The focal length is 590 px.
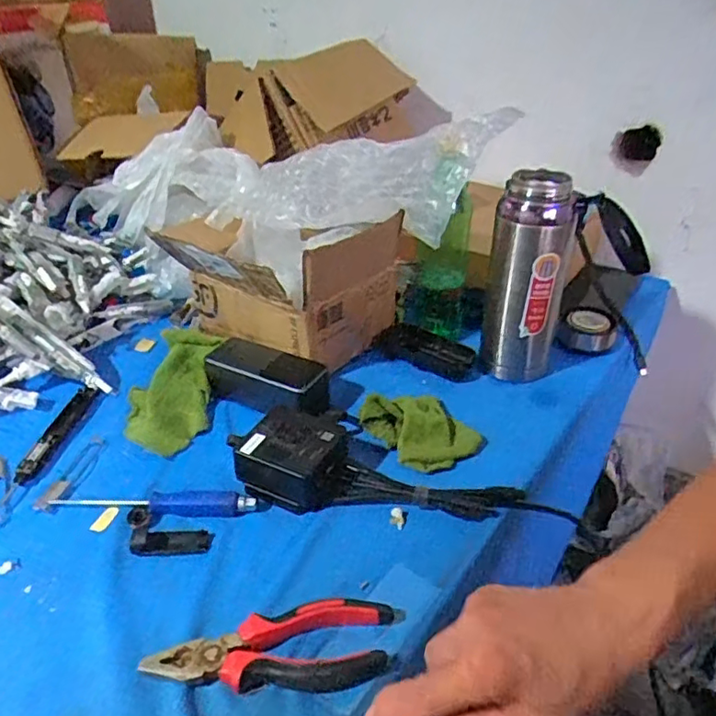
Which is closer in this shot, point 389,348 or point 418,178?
point 418,178

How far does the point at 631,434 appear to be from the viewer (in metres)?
0.99

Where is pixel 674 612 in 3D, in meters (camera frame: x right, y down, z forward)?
(0.172, 0.139, 0.320)

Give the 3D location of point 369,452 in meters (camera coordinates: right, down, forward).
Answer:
(0.011, 0.090, 0.557)

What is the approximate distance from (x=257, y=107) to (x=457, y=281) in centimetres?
36.2

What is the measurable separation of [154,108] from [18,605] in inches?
32.96

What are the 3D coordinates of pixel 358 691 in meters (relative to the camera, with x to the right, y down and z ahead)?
(0.001, 0.211, 0.373)

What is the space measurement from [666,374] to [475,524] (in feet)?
1.99

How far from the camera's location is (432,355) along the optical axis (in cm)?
68.7

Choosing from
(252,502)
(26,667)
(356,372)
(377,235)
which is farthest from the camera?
(356,372)

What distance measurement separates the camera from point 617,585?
1.104 feet

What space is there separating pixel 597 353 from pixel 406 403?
25.3cm

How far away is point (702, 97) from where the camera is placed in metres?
0.72

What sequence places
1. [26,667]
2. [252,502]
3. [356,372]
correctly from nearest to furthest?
1. [26,667]
2. [252,502]
3. [356,372]

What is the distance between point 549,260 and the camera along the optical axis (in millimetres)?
568

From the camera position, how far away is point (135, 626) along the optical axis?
1.376 feet

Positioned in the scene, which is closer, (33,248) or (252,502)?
(252,502)

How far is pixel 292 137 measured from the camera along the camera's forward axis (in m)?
0.80

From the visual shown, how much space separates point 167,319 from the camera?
76.1 cm

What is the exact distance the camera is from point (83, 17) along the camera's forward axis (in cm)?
118.1

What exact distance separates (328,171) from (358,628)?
459 mm

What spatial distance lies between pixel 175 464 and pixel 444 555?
256 mm
